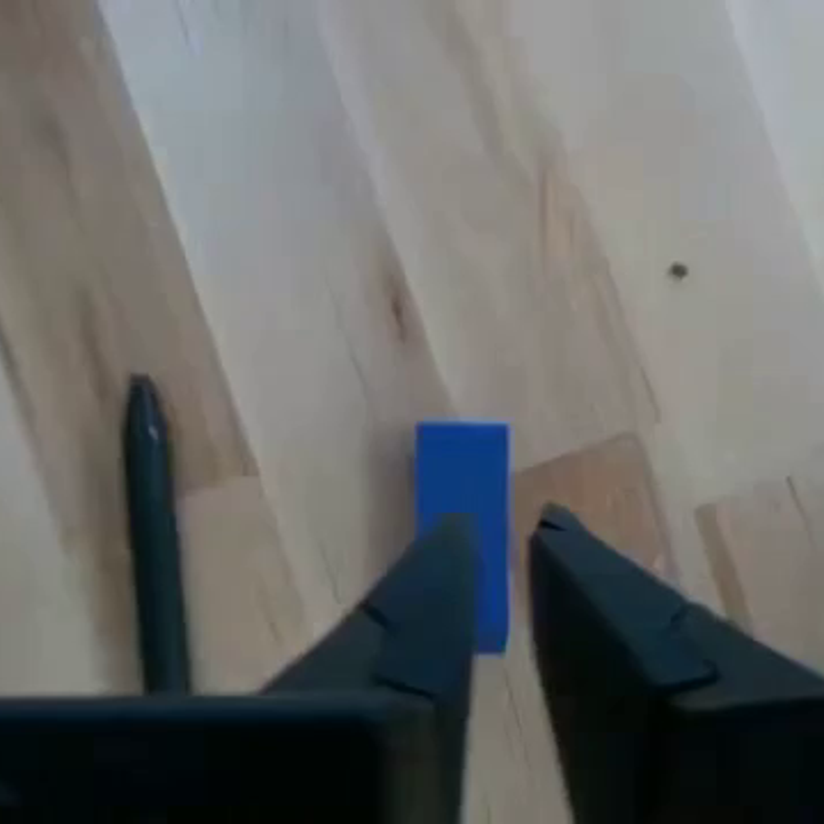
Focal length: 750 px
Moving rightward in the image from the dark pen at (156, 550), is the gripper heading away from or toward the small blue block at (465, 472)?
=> toward
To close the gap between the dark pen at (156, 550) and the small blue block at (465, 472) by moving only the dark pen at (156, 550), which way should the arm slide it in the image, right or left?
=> right
